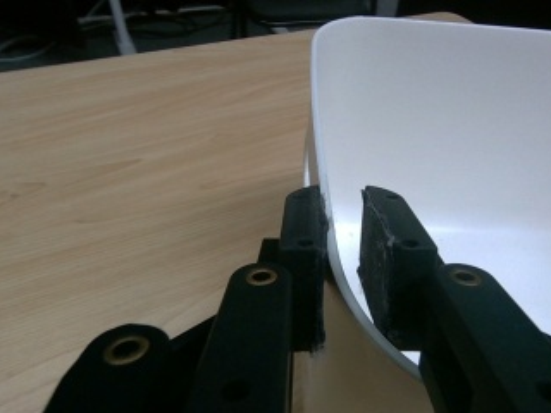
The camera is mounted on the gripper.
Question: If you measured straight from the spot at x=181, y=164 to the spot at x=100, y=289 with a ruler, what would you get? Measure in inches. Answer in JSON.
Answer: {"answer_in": 4.9}

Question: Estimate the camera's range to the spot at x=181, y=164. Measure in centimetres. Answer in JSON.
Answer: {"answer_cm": 32.7}

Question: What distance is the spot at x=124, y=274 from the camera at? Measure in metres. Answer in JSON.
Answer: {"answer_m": 0.251}

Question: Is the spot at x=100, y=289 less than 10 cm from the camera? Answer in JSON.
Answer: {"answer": false}

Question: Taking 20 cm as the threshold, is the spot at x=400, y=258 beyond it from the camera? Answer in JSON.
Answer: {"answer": false}

